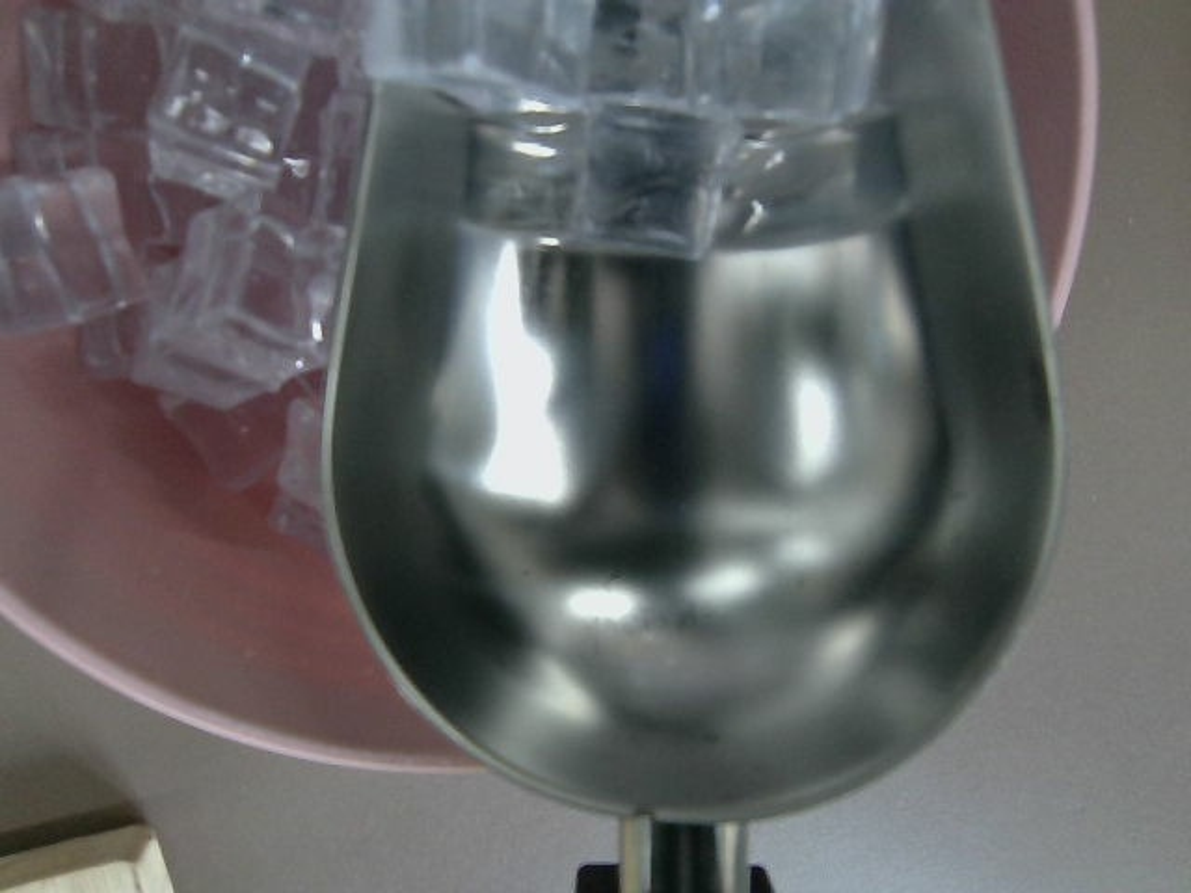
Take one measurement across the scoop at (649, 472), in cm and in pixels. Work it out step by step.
Real size ≈ 10.5 cm
Edges: (329, 522), (1056, 410)
Size in pixels = √((1056 - 329)² + (522 - 410)²) = 736 px
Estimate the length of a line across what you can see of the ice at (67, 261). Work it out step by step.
Real size ≈ 2.5 cm
Edges: (58, 176), (74, 322)
Size in pixels = √((74 - 58)² + (322 - 176)²) = 147 px
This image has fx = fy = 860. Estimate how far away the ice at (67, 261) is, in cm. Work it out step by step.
Depth = focal length × real size / size in pixels = 860 × 2.5 / 147 = 14.6 cm
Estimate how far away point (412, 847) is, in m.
0.25
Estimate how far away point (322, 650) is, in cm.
16.2
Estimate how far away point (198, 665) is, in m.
0.14
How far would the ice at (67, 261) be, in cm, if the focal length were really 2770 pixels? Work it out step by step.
Depth = focal length × real size / size in pixels = 2770 × 2.5 / 147 = 47.1 cm
